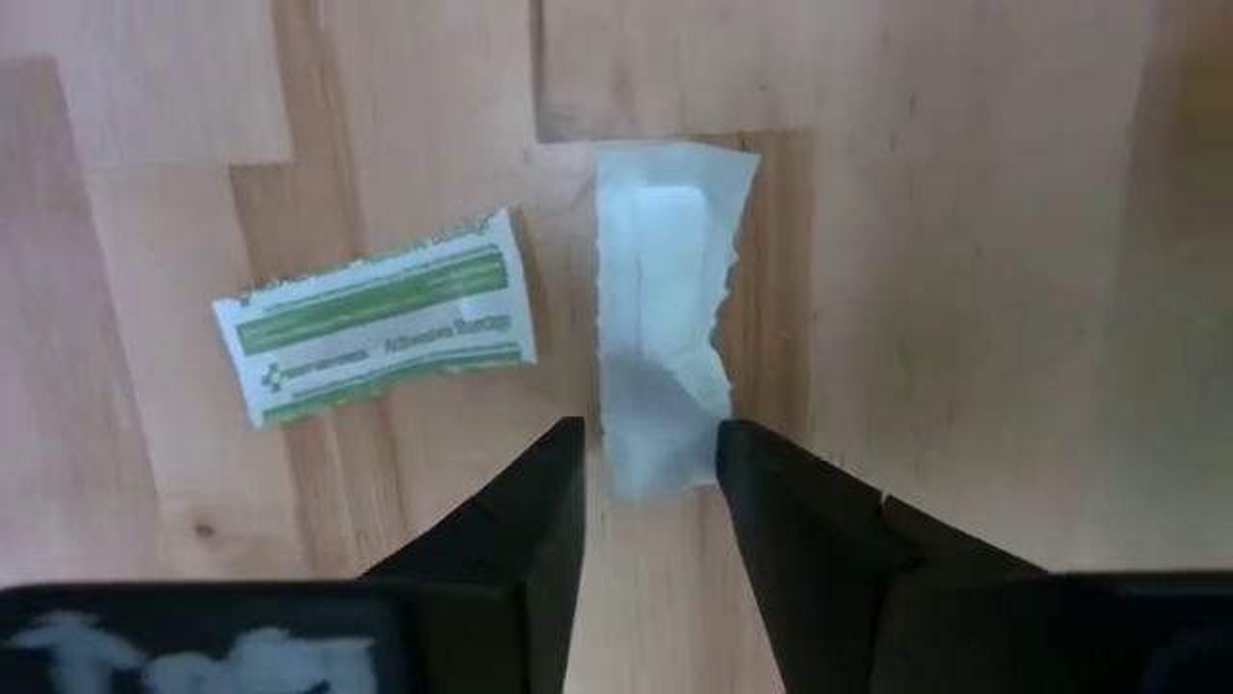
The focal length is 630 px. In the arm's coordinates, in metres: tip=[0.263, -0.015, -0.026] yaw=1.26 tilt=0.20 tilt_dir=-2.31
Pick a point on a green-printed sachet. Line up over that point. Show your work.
Green-printed sachet: at (376, 330)
Where the gripper would land: (675, 453)
Error right in the image ≈ -0.051 m
Error up in the image ≈ 0.021 m
Image right, in the arm's axes = (cos(yaw), sin(yaw)) = (cos(1.26), sin(1.26)) = (0.306, 0.952)
Image up, in the arm's axes = (-sin(yaw), cos(yaw)) = (-0.952, 0.306)
Move = error right * image right + error up * image up = -0.051 * (0.306, 0.952) + 0.021 * (-0.952, 0.306) = (-0.036, -0.042) m
Target = tip + move = (0.263, -0.015) + (-0.036, -0.042) = (0.227, -0.057) m
Distance to move = sqrt((-0.036)^2 + (-0.042)^2) = 0.055 m
Lined up before the move (within 0.02 m)? 0.055 >= 0.02, so no
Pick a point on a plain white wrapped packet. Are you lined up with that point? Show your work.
Plain white wrapped packet: at (663, 307)
Where the gripper would land: (675, 453)
Error right in the image ≈ -0.003 m
Error up in the image ≈ 0.026 m
Image right, in the arm's axes = (cos(yaw), sin(yaw)) = (cos(1.26), sin(1.26)) = (0.306, 0.952)
Image up, in the arm's axes = (-sin(yaw), cos(yaw)) = (-0.952, 0.306)
Move = error right * image right + error up * image up = -0.003 * (0.306, 0.952) + 0.026 * (-0.952, 0.306) = (-0.026, 0.005) m
Target = tip + move = (0.263, -0.015) + (-0.026, 0.005) = (0.237, -0.010) m
Distance to move = sqrt((-0.026)^2 + 0.005^2) = 0.026 m
Lined up (within 0.02 m)? 0.026 >= 0.02, so no
